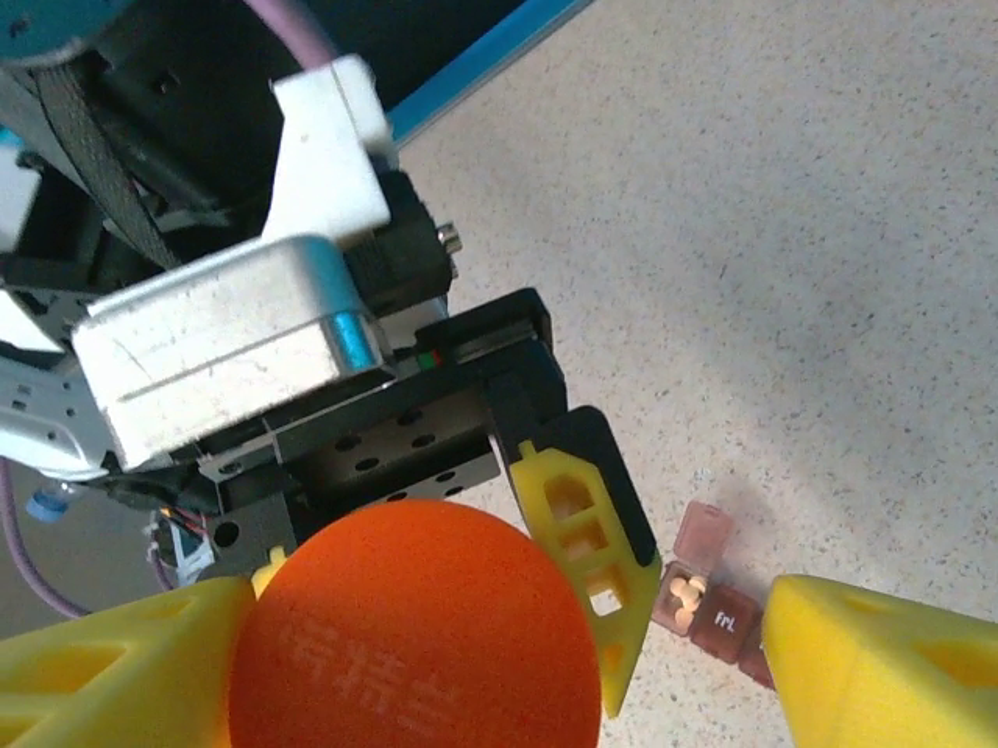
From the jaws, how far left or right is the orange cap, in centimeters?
Left: 1.2 centimetres

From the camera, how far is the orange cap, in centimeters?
7.9 centimetres

